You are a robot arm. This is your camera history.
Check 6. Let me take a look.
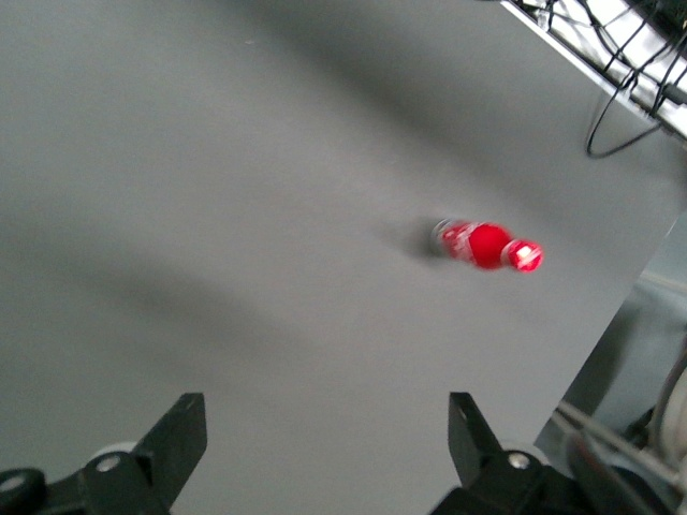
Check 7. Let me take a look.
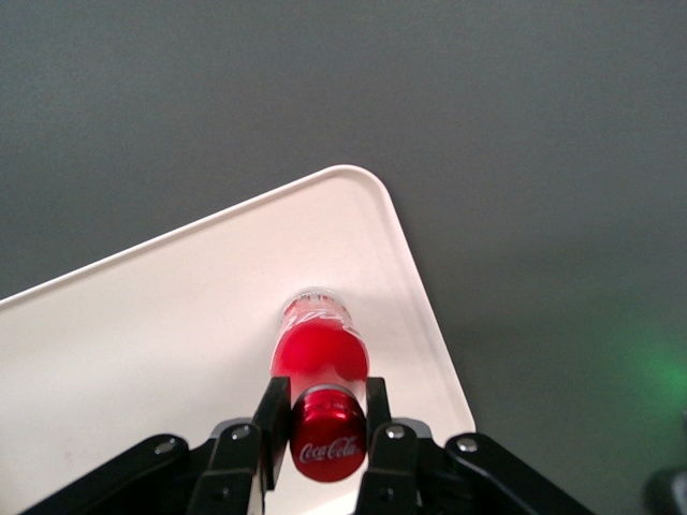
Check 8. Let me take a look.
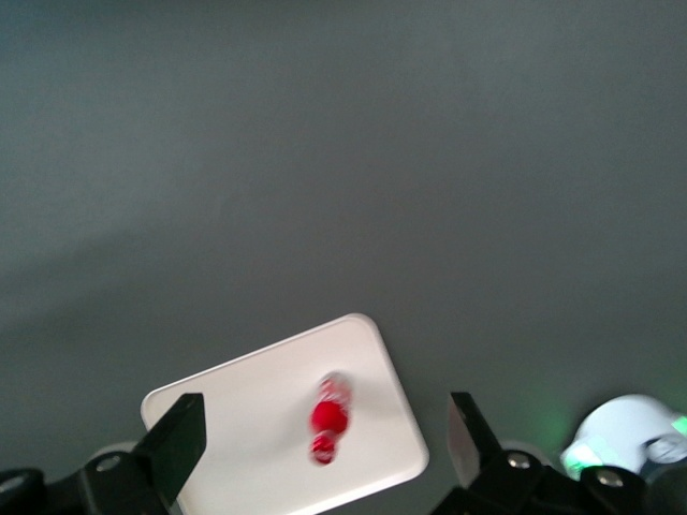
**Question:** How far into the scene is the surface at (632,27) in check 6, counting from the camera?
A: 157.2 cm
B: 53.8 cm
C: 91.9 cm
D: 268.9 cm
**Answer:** B: 53.8 cm

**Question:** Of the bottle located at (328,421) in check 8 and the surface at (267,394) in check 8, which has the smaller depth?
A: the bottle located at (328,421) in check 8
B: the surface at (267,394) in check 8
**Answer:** A: the bottle located at (328,421) in check 8

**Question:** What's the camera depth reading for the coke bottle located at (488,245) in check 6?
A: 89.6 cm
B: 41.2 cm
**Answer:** B: 41.2 cm

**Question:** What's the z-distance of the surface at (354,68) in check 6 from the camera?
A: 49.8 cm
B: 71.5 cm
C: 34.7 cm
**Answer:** A: 49.8 cm

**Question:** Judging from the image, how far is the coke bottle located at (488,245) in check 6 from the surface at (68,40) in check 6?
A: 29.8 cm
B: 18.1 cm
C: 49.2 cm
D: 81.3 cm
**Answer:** C: 49.2 cm

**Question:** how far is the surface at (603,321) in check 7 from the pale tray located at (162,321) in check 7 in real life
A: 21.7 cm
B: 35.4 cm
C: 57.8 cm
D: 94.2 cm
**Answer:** B: 35.4 cm

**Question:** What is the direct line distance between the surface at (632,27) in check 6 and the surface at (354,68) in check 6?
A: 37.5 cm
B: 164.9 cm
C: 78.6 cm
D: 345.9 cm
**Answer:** A: 37.5 cm

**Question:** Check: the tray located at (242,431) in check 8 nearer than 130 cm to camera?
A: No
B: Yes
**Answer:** B: Yes

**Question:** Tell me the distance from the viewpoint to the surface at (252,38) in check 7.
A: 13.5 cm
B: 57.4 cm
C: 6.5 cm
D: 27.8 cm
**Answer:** D: 27.8 cm

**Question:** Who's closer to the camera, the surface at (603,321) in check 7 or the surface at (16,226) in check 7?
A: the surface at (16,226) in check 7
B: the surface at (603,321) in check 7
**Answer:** A: the surface at (16,226) in check 7

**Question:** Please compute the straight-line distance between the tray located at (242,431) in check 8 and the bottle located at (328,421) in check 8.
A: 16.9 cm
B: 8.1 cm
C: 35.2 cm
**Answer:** A: 16.9 cm

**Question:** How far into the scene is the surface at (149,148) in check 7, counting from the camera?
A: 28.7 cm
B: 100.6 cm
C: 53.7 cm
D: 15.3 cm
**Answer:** A: 28.7 cm

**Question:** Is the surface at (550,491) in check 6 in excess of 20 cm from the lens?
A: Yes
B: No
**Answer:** B: No

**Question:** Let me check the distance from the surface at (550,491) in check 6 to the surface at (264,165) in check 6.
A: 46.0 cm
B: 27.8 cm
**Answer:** A: 46.0 cm

